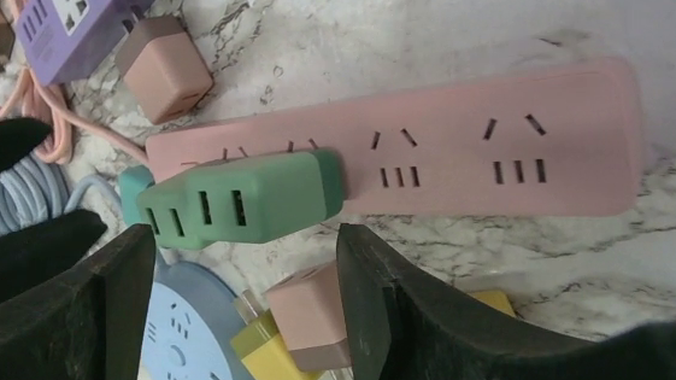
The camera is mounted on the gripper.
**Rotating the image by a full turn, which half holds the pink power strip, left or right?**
Right

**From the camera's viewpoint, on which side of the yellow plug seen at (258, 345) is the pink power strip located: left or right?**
Right

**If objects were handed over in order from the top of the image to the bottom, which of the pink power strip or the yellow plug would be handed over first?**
The pink power strip

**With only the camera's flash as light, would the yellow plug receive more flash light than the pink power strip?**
No

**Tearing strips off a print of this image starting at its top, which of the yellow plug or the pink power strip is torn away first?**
The pink power strip

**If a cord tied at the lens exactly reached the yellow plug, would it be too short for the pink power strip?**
No

